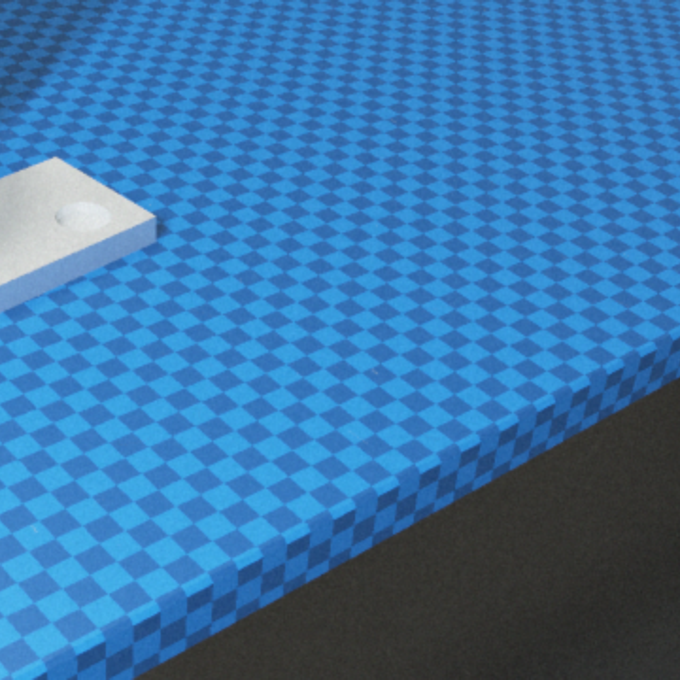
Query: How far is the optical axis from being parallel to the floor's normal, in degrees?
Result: Approx. 55°
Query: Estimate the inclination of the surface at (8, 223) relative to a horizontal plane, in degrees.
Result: Approx. 0°
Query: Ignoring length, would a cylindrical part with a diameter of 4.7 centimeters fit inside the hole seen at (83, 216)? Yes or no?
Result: No
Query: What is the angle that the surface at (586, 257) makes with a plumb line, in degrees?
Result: Approx. 90°
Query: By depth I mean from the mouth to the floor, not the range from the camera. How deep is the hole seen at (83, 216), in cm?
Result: Approx. 0.5 centimeters
